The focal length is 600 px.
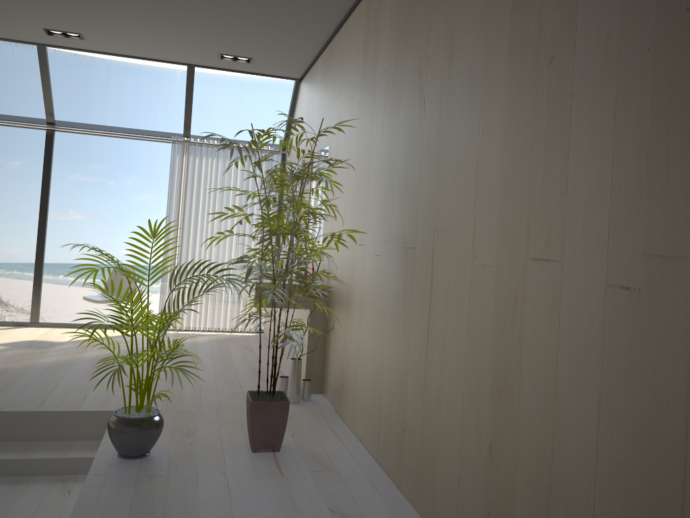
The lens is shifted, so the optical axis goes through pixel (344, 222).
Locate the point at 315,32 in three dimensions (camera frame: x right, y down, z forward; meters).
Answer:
(-0.23, -1.53, 4.78)

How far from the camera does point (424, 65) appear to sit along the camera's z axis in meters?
2.78

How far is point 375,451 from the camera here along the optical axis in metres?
3.05

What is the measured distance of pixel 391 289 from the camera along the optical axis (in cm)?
299

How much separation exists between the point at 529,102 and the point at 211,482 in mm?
2056

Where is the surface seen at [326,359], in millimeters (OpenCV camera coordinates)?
(-131, 962, 4226)

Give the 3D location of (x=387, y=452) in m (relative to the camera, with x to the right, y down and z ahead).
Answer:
(0.21, 1.10, 2.88)

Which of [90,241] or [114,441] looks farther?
[90,241]

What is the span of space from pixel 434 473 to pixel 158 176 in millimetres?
15183

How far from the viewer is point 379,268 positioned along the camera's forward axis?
321cm

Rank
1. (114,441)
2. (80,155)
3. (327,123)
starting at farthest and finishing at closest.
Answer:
(80,155) → (327,123) → (114,441)

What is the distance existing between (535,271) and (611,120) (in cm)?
50

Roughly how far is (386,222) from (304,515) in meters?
1.45

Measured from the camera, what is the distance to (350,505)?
2491 millimetres

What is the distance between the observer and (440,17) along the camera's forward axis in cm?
264

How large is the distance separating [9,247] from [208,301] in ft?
35.8

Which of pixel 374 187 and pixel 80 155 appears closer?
pixel 374 187

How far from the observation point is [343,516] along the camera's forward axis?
239 centimetres

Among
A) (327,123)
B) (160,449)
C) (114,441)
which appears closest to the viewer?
(114,441)

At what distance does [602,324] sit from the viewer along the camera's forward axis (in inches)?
57.9

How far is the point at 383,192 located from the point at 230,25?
7.70ft

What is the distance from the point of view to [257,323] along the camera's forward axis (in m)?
6.65

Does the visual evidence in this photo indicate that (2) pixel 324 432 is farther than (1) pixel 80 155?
No
